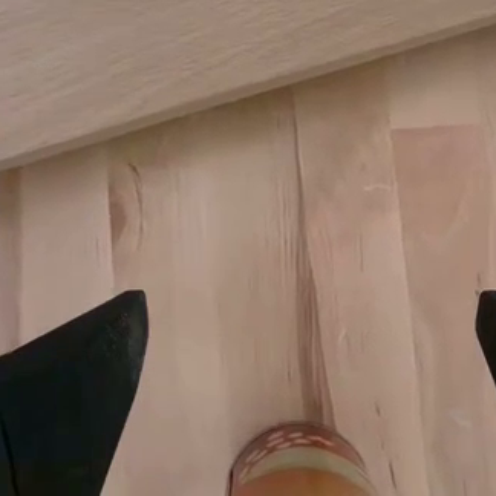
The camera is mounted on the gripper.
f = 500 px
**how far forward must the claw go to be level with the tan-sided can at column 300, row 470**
4.8 cm

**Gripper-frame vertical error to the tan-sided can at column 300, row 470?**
down by 9.9 cm

